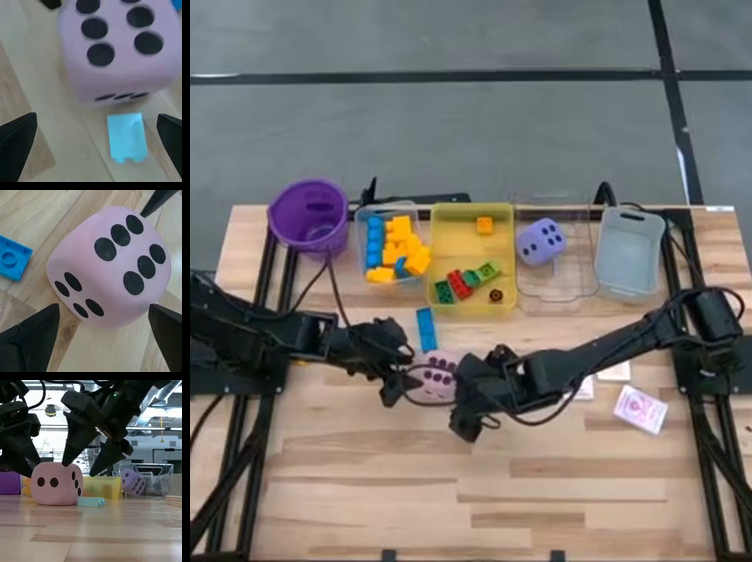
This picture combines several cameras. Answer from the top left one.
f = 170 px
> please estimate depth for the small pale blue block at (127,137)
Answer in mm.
The distance from the camera to the small pale blue block at (127,137) is 148 mm.
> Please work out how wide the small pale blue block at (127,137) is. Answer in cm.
The small pale blue block at (127,137) measures 3.2 cm across.
